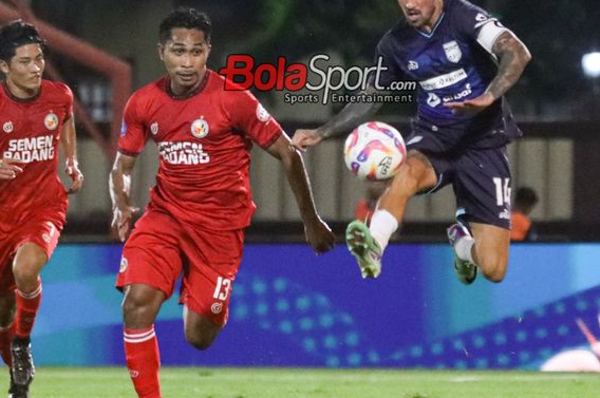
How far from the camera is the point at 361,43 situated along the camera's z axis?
23.9 meters

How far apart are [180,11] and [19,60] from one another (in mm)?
2412

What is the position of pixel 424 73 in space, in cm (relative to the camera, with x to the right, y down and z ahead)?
(60, -61, 1713)

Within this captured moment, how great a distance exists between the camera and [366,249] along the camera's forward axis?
16.1 meters

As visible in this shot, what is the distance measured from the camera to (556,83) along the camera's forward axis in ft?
78.1

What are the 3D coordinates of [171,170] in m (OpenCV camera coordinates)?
(-0.59, -0.13, 16.29)

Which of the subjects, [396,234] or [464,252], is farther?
[396,234]

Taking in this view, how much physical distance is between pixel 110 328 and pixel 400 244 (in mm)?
1996

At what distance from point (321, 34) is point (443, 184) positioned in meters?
6.57

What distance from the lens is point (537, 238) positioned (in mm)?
23340

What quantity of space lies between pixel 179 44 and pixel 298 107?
26.2ft

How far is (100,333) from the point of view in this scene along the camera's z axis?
913 inches

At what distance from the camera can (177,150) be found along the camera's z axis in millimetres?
16168

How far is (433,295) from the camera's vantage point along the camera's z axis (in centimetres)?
2306

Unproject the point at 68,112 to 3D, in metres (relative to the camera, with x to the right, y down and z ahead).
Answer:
(-1.24, -0.46, 18.85)

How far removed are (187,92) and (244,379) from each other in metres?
6.03

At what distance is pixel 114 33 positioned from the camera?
79.5 feet

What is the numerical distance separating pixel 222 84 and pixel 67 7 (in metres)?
8.05

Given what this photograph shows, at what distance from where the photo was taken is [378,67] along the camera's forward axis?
1728 cm

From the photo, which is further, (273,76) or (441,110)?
(273,76)
